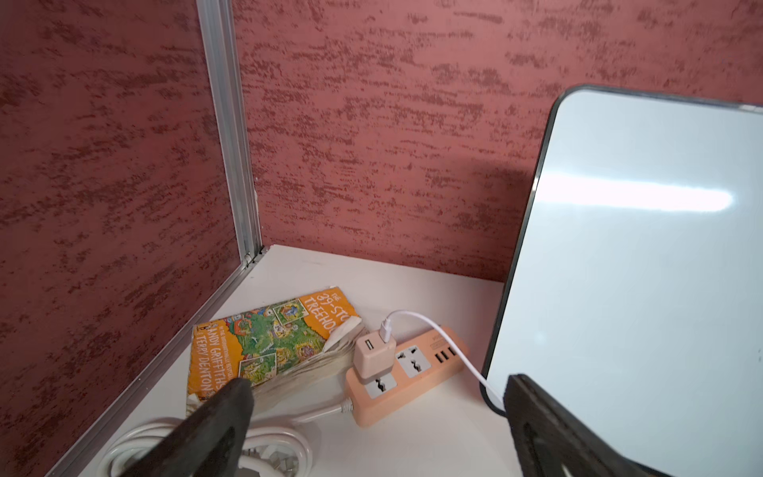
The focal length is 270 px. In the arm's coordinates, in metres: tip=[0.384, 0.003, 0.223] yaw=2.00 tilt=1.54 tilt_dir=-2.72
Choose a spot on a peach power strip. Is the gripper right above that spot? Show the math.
Peach power strip: pixel (408, 368)
Where the gripper would land: below the image
Gap right in the image ≈ 0.058 m
Gap up in the image ≈ 0.145 m
Image right, in the arm's axes = (cos(yaw), sin(yaw)) = (cos(2.00), sin(2.00)) = (-0.416, 0.909)
Image up, in the arm's axes = (-sin(yaw), cos(yaw)) = (-0.909, -0.416)
Move = gap right · image right + gap up · image up = 0.058 · (-0.416, 0.909) + 0.145 · (-0.909, -0.416) = (-0.156, -0.008) m
Goal = tip + move = (0.384, 0.003) + (-0.156, -0.008) = (0.228, -0.005) m
Distance to move = √((-0.156)² + (-0.008)²) = 0.156 m
Lined up (within 0.02 m)? 0.156 ≥ 0.02, so no
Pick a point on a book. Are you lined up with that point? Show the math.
Book: pixel (269, 346)
Where the gripper would land: below the image
Gap right in the image ≈ -0.107 m
Gap up in the image ≈ 0.160 m
Image right, in the arm's axes = (cos(yaw), sin(yaw)) = (cos(2.00), sin(2.00)) = (-0.416, 0.909)
Image up, in the arm's axes = (-sin(yaw), cos(yaw)) = (-0.909, -0.416)
Move = gap right · image right + gap up · image up = -0.107 · (-0.416, 0.909) + 0.160 · (-0.909, -0.416) = (-0.101, -0.164) m
Goal = tip + move = (0.384, 0.003) + (-0.101, -0.164) = (0.283, -0.161) m
Distance to move = √((-0.101)² + (-0.164)²) = 0.193 m
Lined up (within 0.02 m)? 0.193 ≥ 0.02, so no
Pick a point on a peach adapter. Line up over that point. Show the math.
Peach adapter: pixel (374, 354)
Where the gripper would land: below the image
Gap right in the image ≈ 0.014 m
Gap up in the image ≈ 0.127 m
Image right, in the arm's axes = (cos(yaw), sin(yaw)) = (cos(2.00), sin(2.00)) = (-0.416, 0.909)
Image up, in the arm's axes = (-sin(yaw), cos(yaw)) = (-0.909, -0.416)
Move = gap right · image right + gap up · image up = 0.014 · (-0.416, 0.909) + 0.127 · (-0.909, -0.416) = (-0.121, -0.040) m
Goal = tip + move = (0.384, 0.003) + (-0.121, -0.040) = (0.263, -0.037) m
Distance to move = √((-0.121)² + (-0.040)²) = 0.127 m
Lined up to begin with (within 0.02 m)? 0.127 ≥ 0.02, so no
